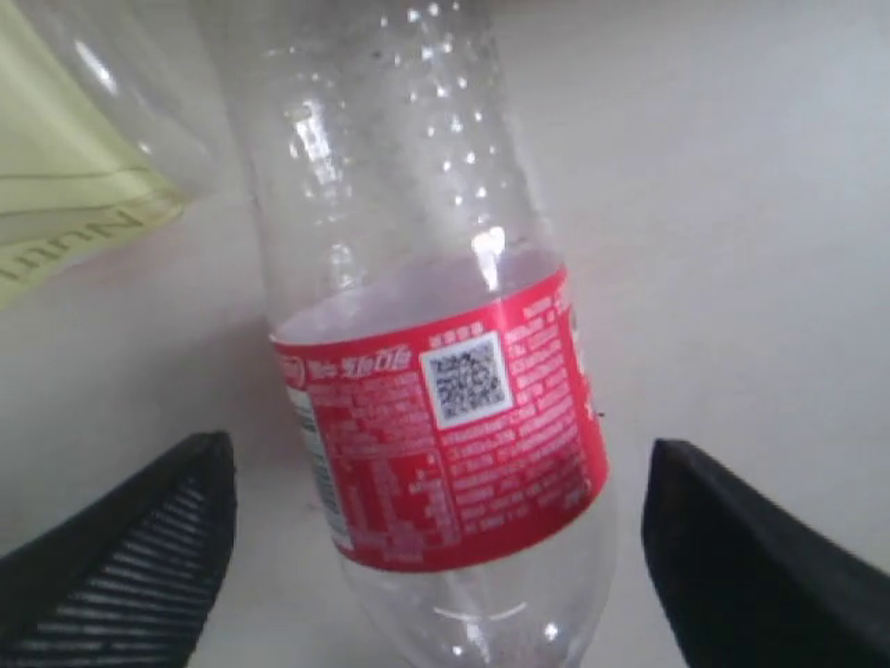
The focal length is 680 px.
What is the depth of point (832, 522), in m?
0.21
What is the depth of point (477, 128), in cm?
17.3
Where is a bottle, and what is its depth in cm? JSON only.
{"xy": [424, 337], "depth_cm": 11.7}
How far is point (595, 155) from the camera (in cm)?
17.9
